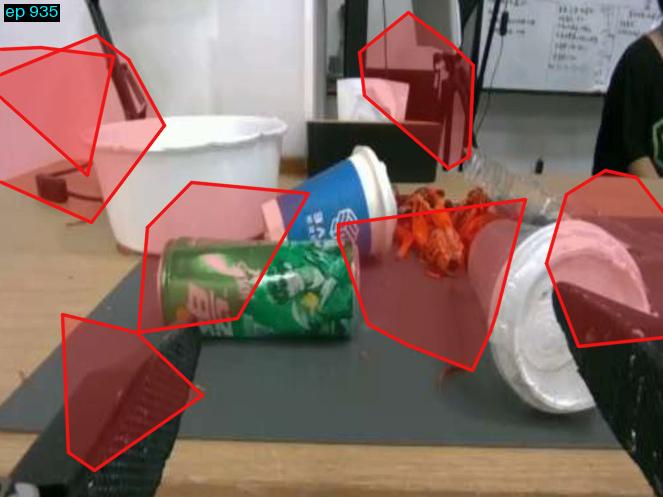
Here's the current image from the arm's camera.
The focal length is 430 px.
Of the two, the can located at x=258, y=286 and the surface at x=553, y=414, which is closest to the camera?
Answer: surface at x=553, y=414
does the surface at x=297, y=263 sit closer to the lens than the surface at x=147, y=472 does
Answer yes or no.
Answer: no
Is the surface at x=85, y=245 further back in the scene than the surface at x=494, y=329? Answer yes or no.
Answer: yes
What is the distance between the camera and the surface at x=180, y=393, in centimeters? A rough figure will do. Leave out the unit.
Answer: 11
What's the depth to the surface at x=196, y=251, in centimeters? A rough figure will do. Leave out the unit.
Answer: 30
